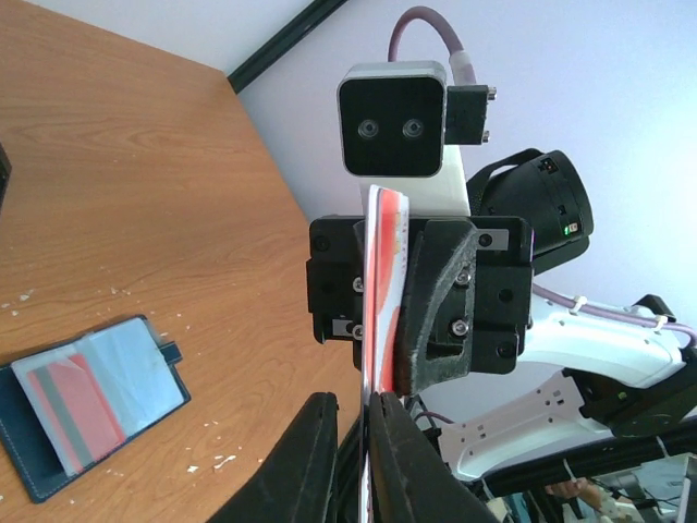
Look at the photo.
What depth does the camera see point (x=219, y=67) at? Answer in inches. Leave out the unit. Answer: 34.2
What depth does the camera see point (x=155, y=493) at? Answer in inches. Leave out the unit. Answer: 14.6
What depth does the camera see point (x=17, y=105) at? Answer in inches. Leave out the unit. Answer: 17.3
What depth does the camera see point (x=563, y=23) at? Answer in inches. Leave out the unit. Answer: 27.8
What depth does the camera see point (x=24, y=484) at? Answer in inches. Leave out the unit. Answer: 11.8
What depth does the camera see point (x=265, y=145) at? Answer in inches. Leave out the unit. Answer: 37.1
